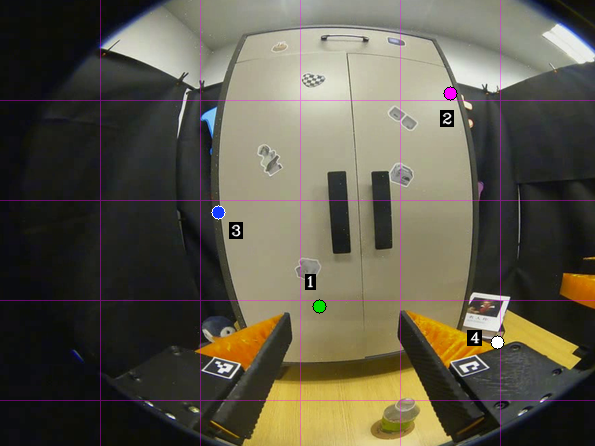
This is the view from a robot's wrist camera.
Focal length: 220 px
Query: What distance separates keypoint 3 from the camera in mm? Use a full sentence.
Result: In this image, the depth of keypoint 3 is roughly 374 millimeters.
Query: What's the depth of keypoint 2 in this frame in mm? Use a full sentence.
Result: The range from the camera to keypoint 2 is 294 millimeters.
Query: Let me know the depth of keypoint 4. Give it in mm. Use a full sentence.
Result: Keypoint 4 appears at a camera distance of 322 millimeters.
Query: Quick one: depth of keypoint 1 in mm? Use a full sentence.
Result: The scene depth at keypoint 1 is 377 millimeters.
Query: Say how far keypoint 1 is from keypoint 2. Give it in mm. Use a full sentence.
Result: The actual distance between keypoint 1 and keypoint 2 is close to 559 millimeters.
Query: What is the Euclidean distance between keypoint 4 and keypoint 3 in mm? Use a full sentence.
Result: Measured point to point, keypoint 4 and keypoint 3 are 791 millimeters apart.
